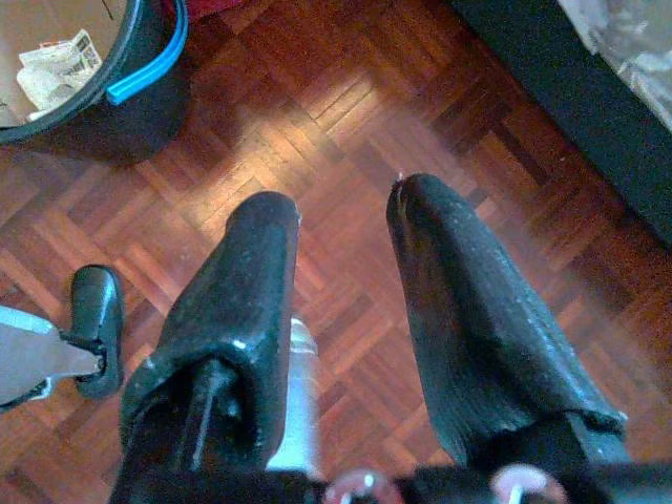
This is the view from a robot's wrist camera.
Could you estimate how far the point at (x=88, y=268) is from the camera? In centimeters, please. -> 62.1 cm
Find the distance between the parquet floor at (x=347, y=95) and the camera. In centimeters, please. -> 66.5 cm
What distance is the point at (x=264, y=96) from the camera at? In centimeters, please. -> 65.4 cm
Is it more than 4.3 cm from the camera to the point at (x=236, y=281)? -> Yep
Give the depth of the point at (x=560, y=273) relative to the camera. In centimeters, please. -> 71.3 cm
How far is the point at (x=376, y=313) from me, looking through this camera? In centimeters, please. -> 69.0 cm
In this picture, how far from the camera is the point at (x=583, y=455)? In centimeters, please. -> 6.0 cm
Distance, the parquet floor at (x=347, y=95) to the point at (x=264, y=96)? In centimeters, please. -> 13.1 cm
